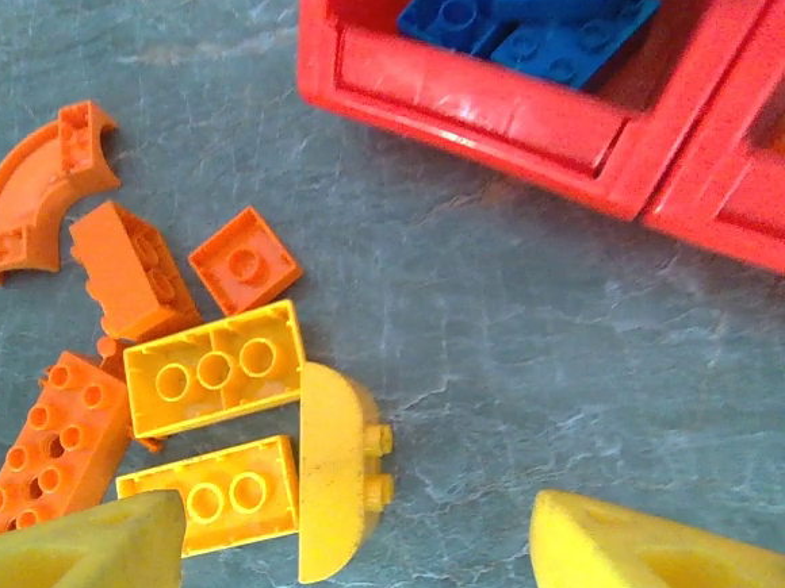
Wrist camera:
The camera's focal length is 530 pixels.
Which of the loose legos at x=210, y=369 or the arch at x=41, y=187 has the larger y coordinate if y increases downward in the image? the loose legos
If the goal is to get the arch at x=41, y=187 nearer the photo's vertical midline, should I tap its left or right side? left
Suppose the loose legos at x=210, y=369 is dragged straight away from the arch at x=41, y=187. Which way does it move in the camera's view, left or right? right
